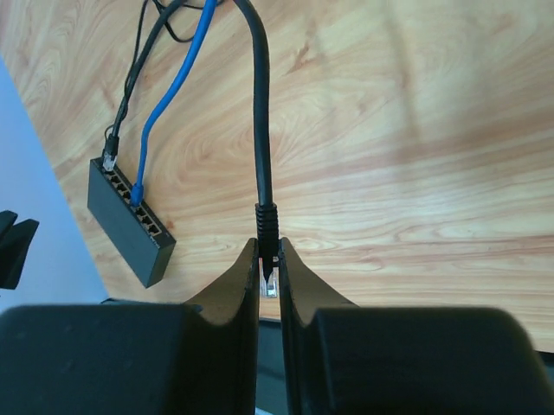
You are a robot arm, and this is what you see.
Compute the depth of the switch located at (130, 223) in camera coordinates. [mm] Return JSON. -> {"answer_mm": 415}
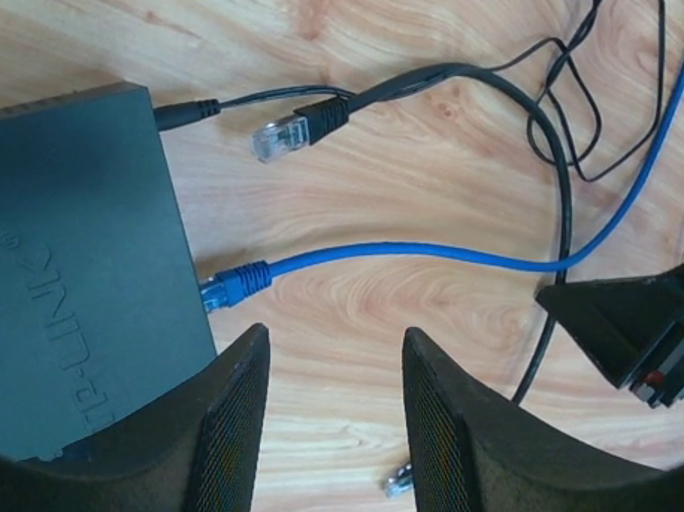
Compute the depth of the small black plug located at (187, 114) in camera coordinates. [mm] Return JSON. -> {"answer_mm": 204}
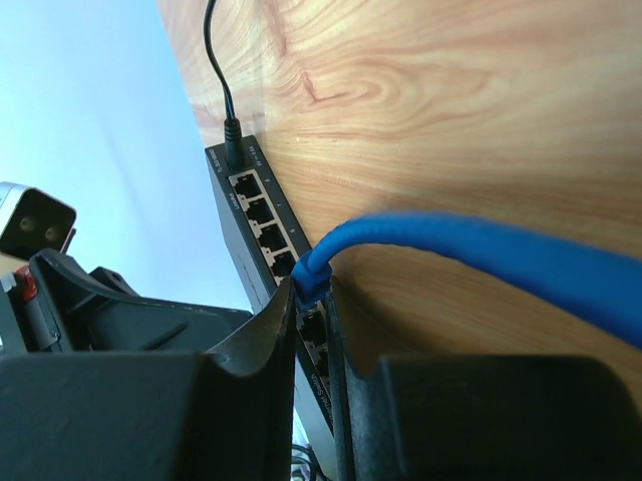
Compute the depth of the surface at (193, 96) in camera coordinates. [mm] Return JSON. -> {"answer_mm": 358}
